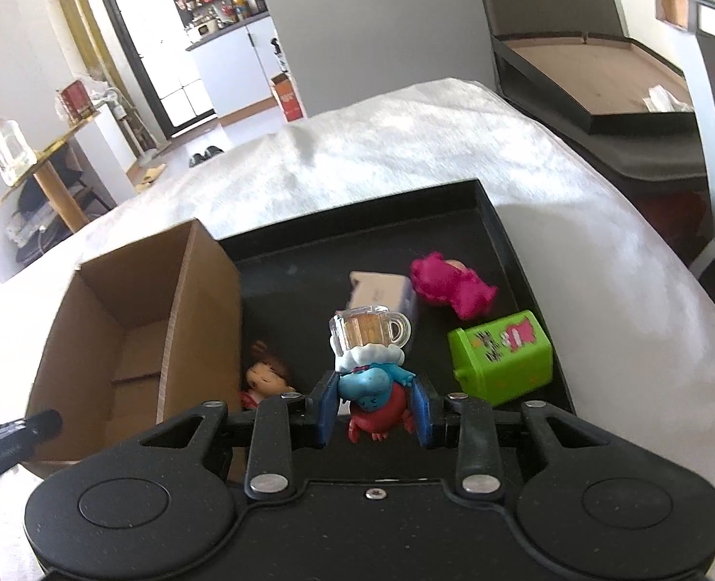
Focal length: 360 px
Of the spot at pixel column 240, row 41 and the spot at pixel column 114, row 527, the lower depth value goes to the spot at pixel column 114, row 527.
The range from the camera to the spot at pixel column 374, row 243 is 0.312 metres.
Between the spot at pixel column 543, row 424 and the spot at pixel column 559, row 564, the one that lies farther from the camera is the spot at pixel column 543, row 424.
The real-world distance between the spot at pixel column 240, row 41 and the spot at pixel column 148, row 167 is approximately 1.187 metres.
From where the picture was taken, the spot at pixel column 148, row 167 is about 2.361 metres away.
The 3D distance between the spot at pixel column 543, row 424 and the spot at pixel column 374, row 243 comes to 0.252 metres.
